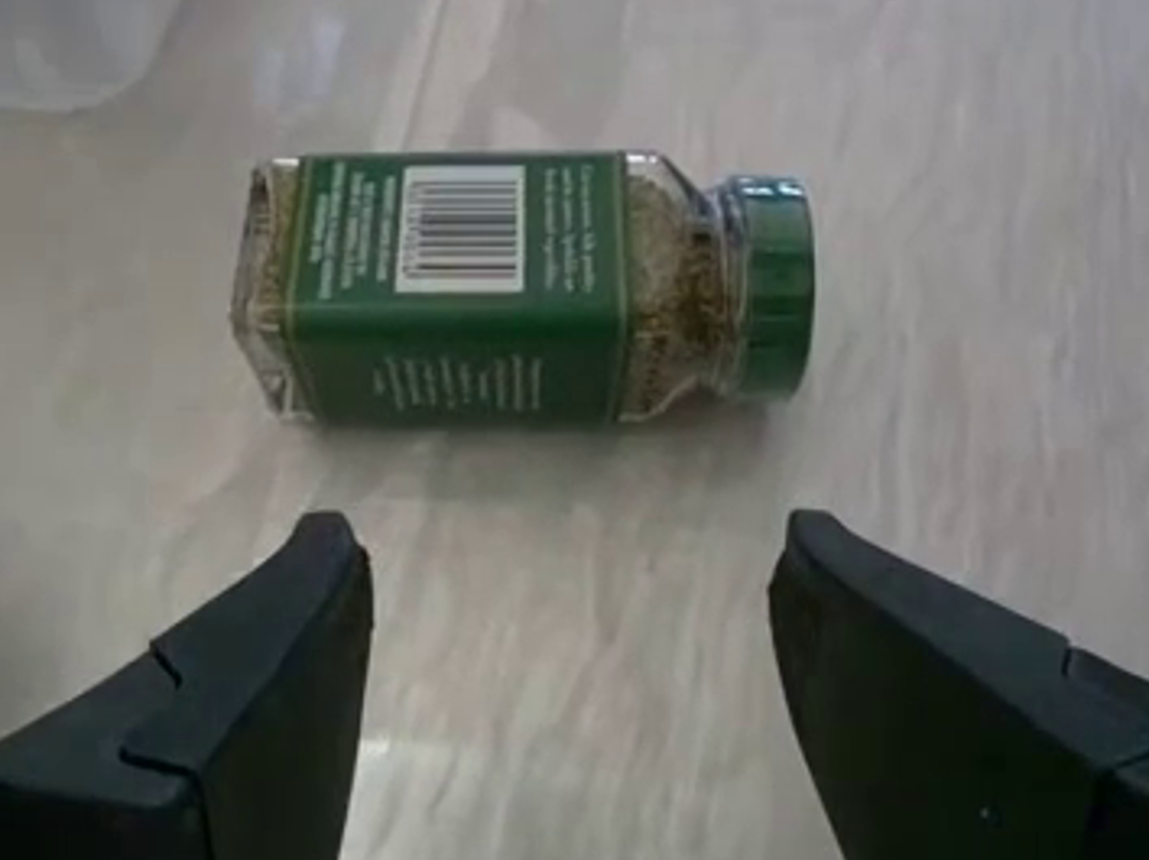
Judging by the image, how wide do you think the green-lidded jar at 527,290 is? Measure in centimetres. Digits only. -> 5.3
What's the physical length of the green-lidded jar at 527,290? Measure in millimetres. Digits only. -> 106
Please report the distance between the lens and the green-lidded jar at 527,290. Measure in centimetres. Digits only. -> 19.0
